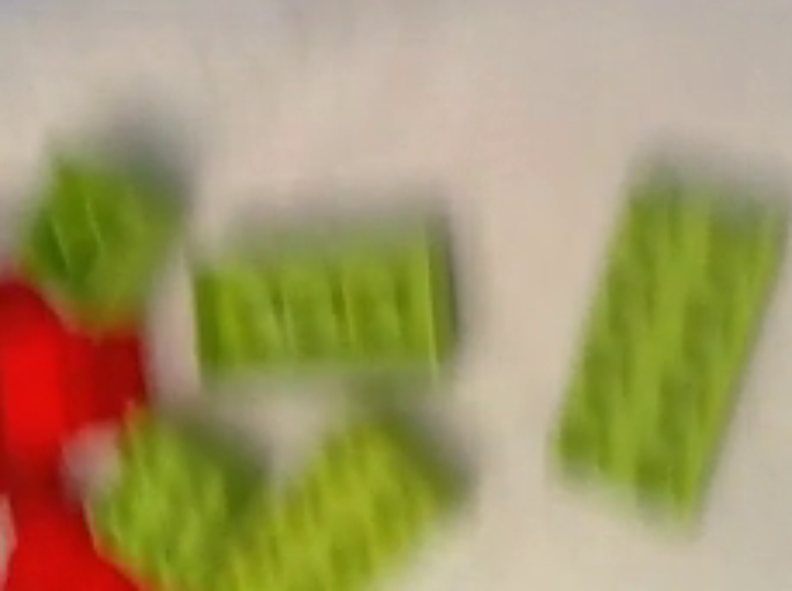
Turning the picture a quarter turn counterclockwise, is the legos at pixel (153, 561) then above or below the lime green brick at pixel (672, 333)? below
With x set to the lime green brick at pixel (672, 333)'s center column, would img[:, :x] contain the legos at pixel (153, 561)'s center? yes
Ranking the objects by how close they appear to the image's bottom edge, closest first, does the lime green brick at pixel (672, 333) rank above the legos at pixel (153, 561)? no
